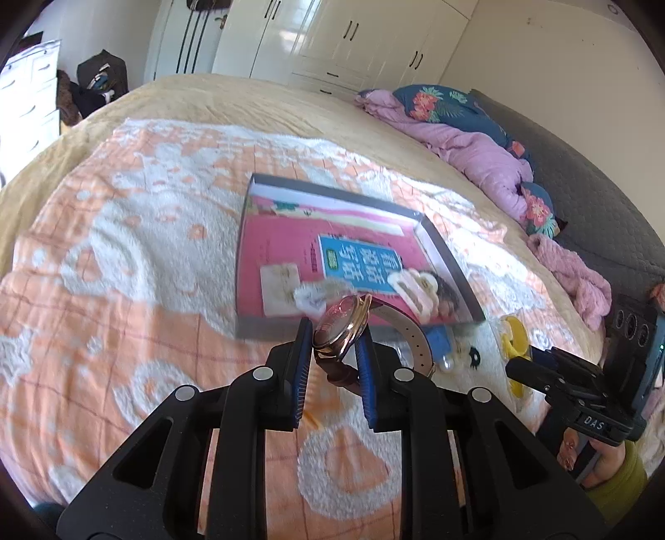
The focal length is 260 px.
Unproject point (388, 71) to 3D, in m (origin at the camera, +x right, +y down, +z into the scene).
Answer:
(0.592, -2.046, 2.082)

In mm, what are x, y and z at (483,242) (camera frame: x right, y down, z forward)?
(343, -51, 505)

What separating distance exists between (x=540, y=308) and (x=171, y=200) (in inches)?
28.91

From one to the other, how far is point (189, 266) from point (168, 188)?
15.3 cm

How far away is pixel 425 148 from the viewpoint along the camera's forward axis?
1211mm

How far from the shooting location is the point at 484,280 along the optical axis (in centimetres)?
42.0

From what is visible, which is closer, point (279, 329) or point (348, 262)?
point (279, 329)

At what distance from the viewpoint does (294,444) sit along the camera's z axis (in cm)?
15.5

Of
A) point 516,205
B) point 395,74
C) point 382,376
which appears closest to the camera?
point 382,376

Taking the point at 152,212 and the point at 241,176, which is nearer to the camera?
the point at 152,212

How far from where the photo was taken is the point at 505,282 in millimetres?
462

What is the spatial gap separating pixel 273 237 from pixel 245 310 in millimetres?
107

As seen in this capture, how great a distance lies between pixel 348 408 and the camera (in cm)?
19.2

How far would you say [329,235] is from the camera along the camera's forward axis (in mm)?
339

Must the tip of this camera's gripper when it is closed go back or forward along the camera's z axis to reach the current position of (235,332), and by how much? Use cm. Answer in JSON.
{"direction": "forward", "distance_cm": 7.6}

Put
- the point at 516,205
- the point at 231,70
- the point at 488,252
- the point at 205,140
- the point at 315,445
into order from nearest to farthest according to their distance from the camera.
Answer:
the point at 315,445 < the point at 205,140 < the point at 488,252 < the point at 516,205 < the point at 231,70

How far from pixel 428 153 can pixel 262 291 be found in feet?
3.930

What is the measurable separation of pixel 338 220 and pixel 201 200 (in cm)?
19.9

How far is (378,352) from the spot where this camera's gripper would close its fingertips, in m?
0.043

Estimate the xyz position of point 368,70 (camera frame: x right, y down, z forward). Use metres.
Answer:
(0.377, -2.005, 2.056)

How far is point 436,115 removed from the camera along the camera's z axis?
1.113m

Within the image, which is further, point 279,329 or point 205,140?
point 205,140

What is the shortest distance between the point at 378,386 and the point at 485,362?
0.298 metres

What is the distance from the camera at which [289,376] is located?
0.078 m

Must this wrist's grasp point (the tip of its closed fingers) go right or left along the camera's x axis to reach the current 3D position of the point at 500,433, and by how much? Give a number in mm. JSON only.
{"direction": "right", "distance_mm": 48}

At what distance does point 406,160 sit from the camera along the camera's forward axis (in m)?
0.818

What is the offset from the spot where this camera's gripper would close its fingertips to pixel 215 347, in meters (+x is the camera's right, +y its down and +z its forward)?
(-0.096, 0.033, 0.057)
